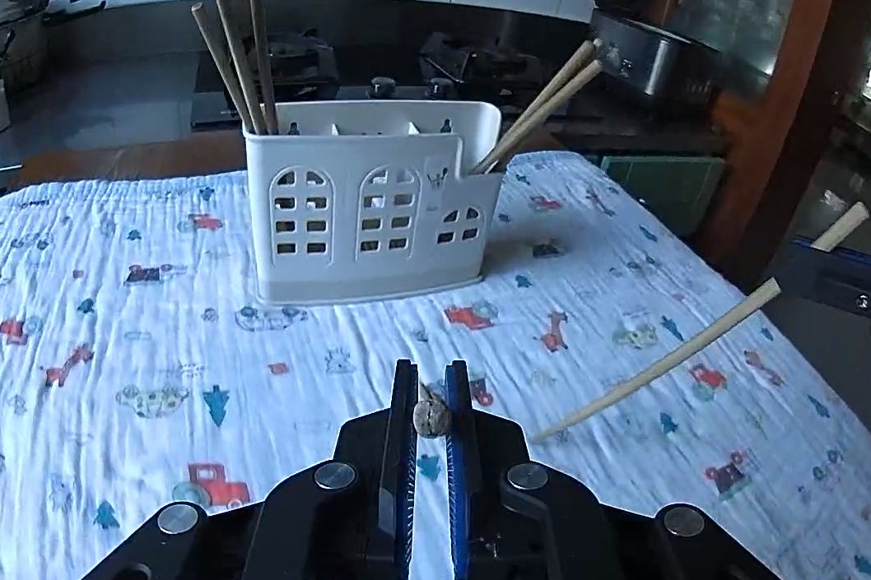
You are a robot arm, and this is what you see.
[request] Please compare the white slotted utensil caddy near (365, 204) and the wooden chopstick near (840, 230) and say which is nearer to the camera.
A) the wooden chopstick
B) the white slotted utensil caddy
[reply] A) the wooden chopstick
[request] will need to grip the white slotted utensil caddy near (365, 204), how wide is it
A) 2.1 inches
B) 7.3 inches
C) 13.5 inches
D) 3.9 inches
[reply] B) 7.3 inches
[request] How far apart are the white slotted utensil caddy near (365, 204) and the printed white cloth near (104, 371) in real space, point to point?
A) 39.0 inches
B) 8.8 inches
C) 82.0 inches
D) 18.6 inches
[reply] B) 8.8 inches
